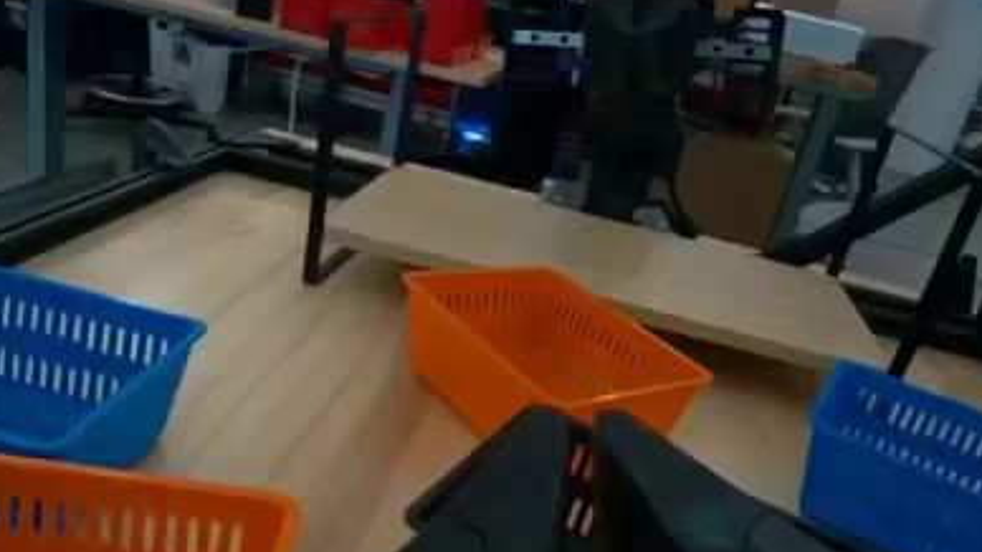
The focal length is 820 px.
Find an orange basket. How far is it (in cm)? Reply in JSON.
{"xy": [525, 343], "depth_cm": 54.3}
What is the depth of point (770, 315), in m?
0.588
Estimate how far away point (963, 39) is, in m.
3.959
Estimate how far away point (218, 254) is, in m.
0.592
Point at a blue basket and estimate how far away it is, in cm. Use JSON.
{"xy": [980, 502], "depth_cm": 39.0}
